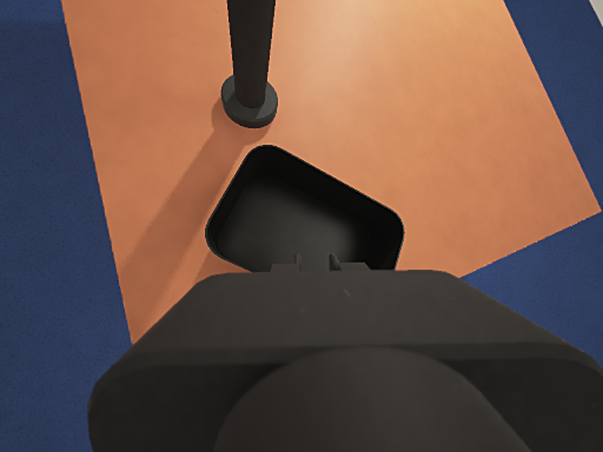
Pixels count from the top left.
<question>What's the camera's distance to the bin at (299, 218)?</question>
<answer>Approx. 329 millimeters</answer>
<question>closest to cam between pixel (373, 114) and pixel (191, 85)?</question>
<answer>Pixel (191, 85)</answer>
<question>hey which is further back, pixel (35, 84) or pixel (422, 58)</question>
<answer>Pixel (35, 84)</answer>
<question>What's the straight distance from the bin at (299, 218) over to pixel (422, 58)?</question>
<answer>Approx. 501 millimeters</answer>
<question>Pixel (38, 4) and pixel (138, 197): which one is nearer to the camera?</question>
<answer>Pixel (138, 197)</answer>
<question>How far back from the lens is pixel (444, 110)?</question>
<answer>Approx. 468 millimeters</answer>
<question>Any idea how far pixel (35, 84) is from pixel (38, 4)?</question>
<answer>Approx. 402 millimeters</answer>
